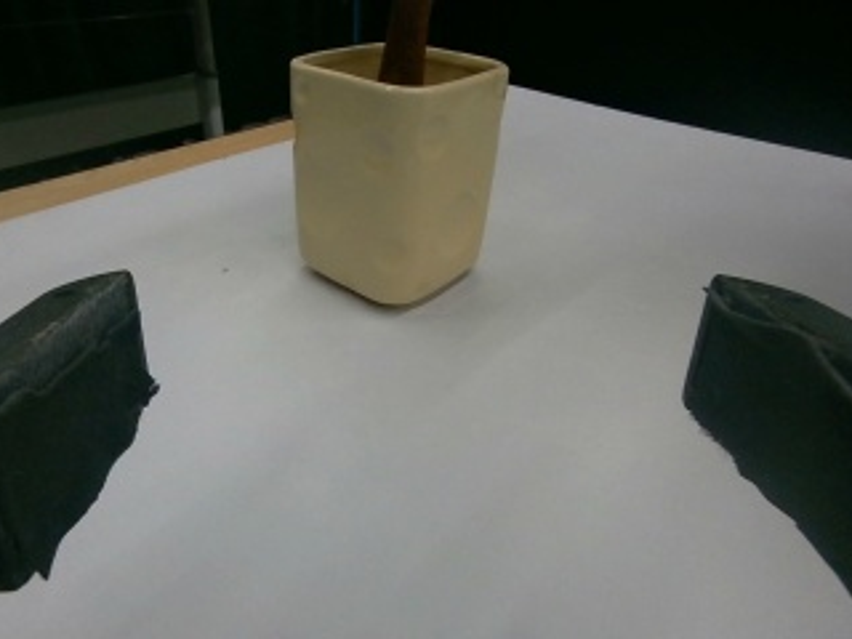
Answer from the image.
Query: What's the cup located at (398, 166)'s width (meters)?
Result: 0.097 meters
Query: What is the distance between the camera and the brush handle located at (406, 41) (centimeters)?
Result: 24.7 centimeters
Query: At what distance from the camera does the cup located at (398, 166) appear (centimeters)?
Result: 24.8 centimeters
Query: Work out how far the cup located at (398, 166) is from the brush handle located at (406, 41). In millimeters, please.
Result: 54 millimeters
